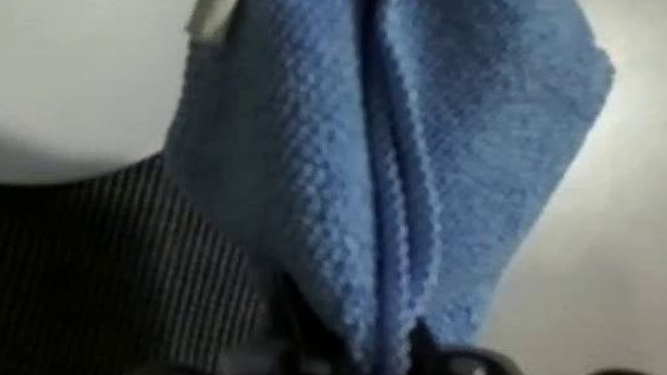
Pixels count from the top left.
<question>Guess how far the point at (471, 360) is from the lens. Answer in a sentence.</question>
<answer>The photo places the point at (471, 360) at a depth of 13.3 cm.</answer>
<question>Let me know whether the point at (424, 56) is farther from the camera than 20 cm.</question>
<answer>no</answer>
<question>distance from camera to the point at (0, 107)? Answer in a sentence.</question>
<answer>The point at (0, 107) appears at a camera distance of 21.4 cm.</answer>
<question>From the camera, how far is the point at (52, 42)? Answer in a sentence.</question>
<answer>The point at (52, 42) is at a depth of 22.5 cm.</answer>
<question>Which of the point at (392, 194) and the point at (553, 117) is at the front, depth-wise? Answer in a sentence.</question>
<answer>Of the point at (392, 194) and the point at (553, 117), the shallower in depth is the point at (392, 194).</answer>
